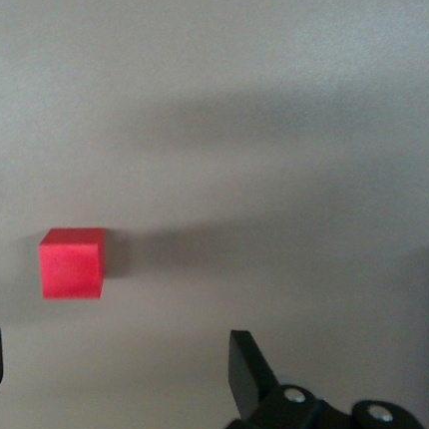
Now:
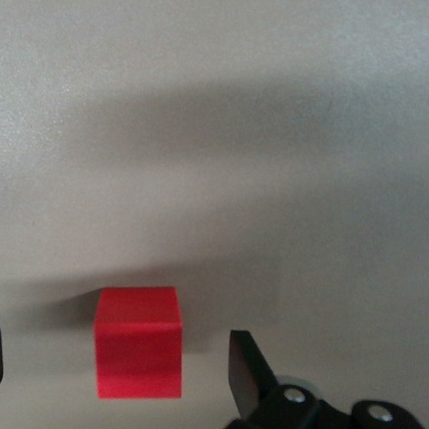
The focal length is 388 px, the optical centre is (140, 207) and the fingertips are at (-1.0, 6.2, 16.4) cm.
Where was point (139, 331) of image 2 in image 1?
[70, 249]
